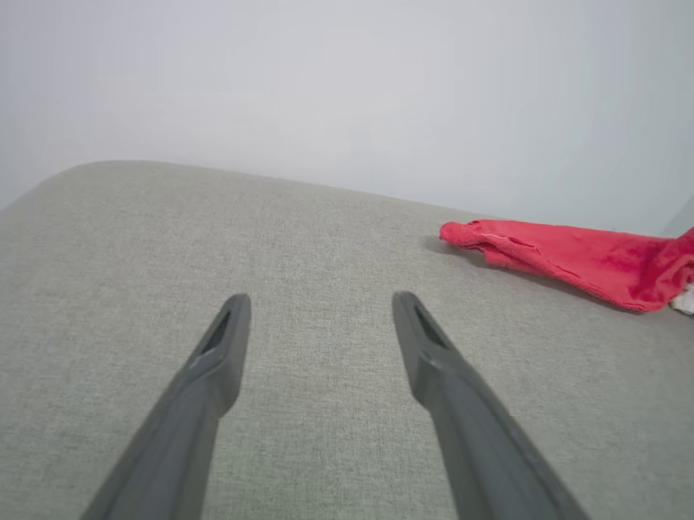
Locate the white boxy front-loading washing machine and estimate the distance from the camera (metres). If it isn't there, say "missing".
missing
